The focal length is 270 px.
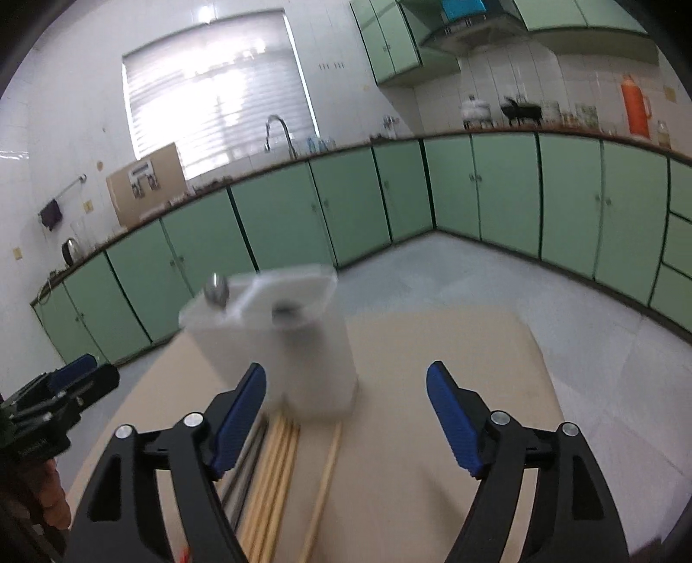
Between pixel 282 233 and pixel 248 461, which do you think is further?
pixel 282 233

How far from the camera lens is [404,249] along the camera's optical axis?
1.861 metres

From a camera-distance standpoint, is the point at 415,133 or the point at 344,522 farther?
the point at 415,133

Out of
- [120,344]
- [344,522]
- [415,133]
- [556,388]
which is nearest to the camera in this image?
[344,522]

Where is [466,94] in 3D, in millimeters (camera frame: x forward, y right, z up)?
(1554, 984, 1642)

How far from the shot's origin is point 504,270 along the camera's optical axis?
51.27 inches

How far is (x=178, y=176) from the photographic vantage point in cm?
131.1

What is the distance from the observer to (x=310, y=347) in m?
0.185

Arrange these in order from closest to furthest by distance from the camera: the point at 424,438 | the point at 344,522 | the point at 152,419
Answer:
the point at 344,522 < the point at 424,438 < the point at 152,419

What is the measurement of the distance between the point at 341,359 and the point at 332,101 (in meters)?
2.293

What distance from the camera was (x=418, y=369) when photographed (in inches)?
10.41

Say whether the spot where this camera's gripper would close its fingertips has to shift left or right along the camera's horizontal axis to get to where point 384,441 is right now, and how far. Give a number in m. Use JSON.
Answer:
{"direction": "right", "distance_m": 0.031}

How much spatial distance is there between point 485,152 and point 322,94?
139.3 cm

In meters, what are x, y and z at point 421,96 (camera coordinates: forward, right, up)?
(1.981, 0.728, 1.921)

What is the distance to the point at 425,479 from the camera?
0.160 metres

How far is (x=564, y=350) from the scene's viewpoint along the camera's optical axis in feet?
2.417

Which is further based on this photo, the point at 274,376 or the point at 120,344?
the point at 120,344

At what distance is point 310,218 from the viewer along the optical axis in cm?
153.8

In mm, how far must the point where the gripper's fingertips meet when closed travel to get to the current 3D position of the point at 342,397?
109

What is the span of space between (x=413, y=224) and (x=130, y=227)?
75.16 inches

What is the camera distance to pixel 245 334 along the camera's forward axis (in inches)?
7.46

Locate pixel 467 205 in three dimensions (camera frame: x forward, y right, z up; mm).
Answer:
(1576, 813, 598)

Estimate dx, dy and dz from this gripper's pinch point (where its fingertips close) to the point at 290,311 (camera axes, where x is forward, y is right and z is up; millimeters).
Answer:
(47, -38, 25)

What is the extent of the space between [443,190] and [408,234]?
1.418ft

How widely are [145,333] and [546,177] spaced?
8.131 feet

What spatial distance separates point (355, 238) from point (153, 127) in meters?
1.798

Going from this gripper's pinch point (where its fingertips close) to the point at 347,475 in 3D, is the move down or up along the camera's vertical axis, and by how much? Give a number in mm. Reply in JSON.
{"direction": "down", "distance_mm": 108}
